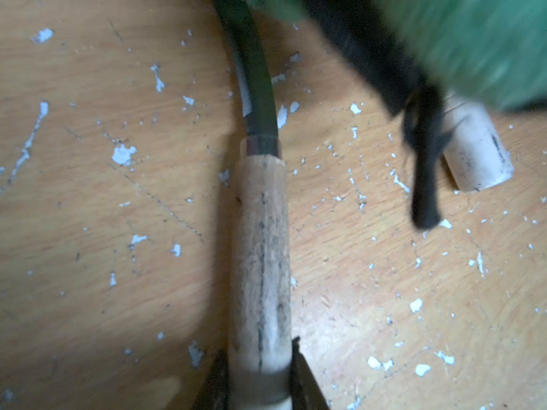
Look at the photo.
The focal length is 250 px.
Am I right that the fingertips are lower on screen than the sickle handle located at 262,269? Yes.
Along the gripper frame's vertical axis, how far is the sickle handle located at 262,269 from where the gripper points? 3.7cm up.
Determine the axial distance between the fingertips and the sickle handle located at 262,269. 0.7cm.
